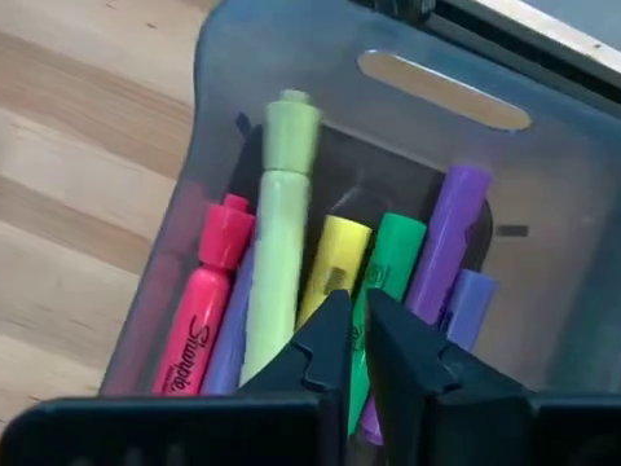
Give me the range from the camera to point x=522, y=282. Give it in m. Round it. 0.19 m
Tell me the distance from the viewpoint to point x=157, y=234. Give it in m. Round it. 0.18 m
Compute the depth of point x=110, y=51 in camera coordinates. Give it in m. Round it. 0.18 m
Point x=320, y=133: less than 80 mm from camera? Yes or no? no
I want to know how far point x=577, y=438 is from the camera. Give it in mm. 35 mm
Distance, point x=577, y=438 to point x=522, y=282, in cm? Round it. 17 cm
